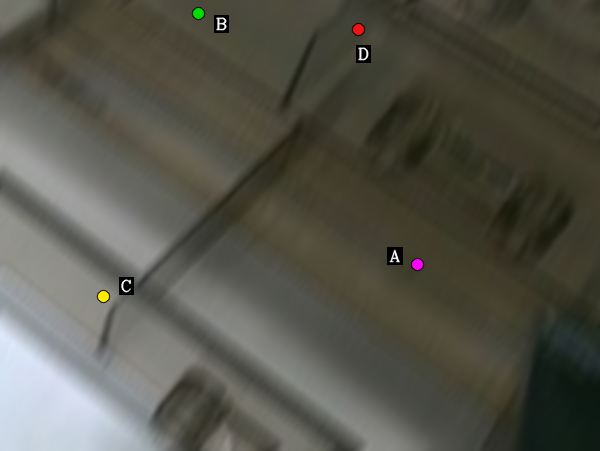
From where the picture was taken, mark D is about 15.4 centimeters away.
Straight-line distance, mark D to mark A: 6.9 centimeters.
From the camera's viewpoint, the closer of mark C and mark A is mark C.
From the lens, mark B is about 17.0 centimeters away.
